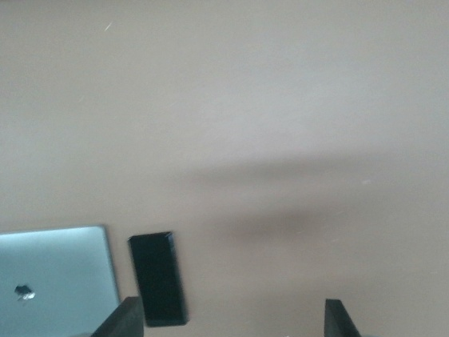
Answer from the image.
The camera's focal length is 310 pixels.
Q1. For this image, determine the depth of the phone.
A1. 0.502 m

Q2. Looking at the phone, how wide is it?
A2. 0.074 m

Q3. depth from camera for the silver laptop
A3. 0.513 m

